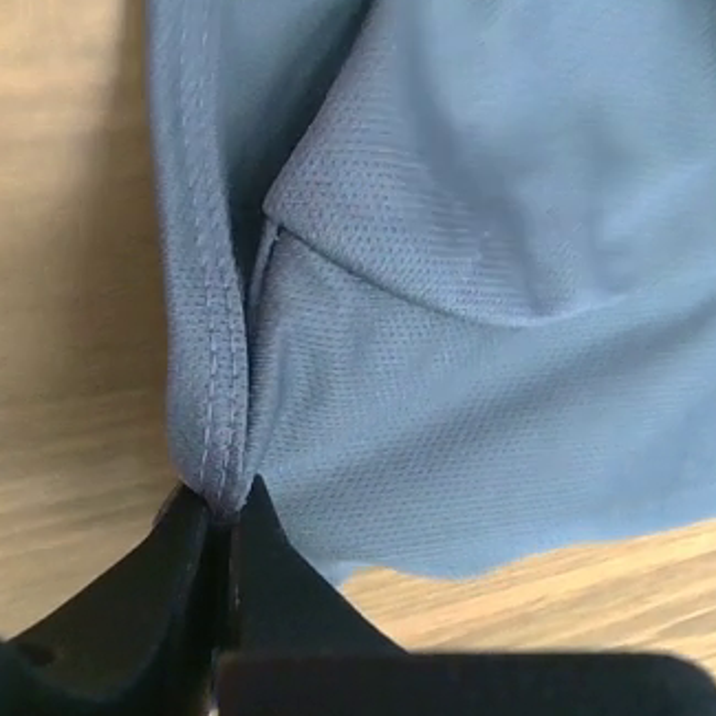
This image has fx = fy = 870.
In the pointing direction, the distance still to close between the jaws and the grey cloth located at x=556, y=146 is 2.0 inches.
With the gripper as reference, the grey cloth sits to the right.
